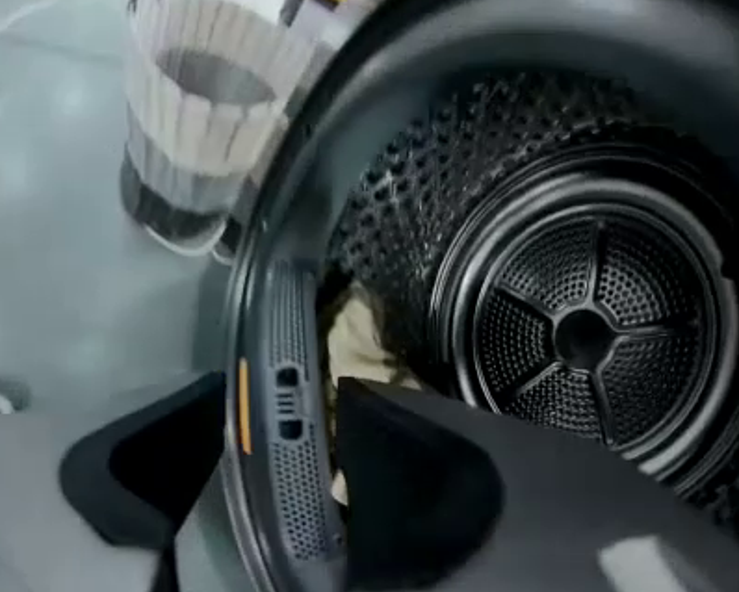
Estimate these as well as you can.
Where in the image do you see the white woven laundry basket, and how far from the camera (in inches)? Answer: [190, 128], 10.1 inches
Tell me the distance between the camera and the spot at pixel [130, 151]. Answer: 13.5 inches
